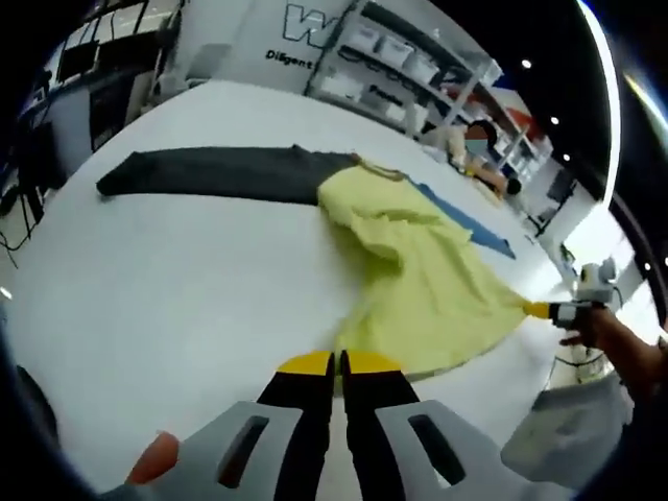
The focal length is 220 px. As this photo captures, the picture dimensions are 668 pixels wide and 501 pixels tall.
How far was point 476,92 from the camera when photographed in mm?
2096

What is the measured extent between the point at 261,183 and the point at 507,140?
3.85 metres

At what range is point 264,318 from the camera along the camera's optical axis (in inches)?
5.72

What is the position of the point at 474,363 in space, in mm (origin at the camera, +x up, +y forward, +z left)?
(-127, 190, -152)

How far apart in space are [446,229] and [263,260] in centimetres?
29.7

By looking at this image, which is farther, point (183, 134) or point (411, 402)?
point (183, 134)

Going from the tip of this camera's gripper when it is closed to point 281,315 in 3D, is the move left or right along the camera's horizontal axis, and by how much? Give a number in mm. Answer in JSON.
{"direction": "left", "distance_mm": 39}

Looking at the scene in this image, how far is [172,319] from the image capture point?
11.2 cm

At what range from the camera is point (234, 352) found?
4.72 inches

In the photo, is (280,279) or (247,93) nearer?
(280,279)

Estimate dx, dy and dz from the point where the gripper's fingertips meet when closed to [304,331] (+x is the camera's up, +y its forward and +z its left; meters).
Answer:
(-0.008, 0.027, 0.022)

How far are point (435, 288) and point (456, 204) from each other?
1.385 ft

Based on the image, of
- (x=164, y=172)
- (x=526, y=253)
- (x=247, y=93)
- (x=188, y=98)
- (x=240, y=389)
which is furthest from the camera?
(x=526, y=253)

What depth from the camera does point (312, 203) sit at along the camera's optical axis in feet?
0.84

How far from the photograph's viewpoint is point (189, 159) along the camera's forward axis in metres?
0.22

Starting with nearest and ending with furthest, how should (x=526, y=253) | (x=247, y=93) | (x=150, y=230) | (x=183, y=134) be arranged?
(x=150, y=230) → (x=183, y=134) → (x=247, y=93) → (x=526, y=253)

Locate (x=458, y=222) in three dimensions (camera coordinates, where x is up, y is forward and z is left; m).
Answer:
(0.060, 0.440, -0.267)

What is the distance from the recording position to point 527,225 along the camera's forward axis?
135.6 cm

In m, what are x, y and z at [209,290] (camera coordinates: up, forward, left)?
(-0.030, 0.139, 0.093)

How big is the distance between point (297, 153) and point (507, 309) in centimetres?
42.1

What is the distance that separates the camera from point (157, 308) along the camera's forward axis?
110 millimetres

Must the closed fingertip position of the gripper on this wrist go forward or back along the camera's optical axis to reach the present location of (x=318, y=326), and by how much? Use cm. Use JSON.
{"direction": "forward", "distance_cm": 3.4}

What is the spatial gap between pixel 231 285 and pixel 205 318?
1.33 inches

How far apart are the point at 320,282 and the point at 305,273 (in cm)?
1.5

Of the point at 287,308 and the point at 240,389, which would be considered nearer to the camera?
the point at 240,389

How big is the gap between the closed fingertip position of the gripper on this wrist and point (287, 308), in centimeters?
5.0

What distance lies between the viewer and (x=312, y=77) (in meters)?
1.91
